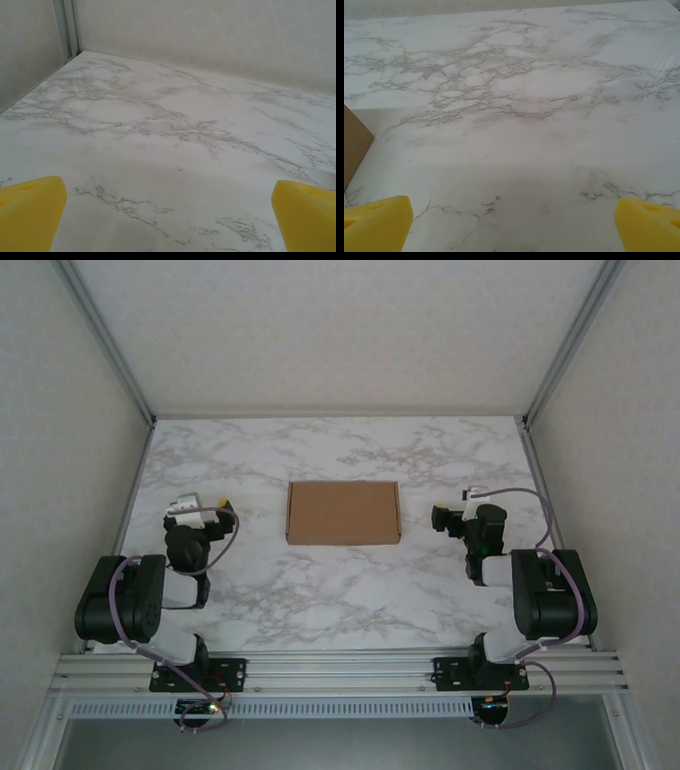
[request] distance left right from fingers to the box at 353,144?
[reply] 0.141 metres left
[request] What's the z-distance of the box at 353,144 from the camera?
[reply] approximately 0.181 metres
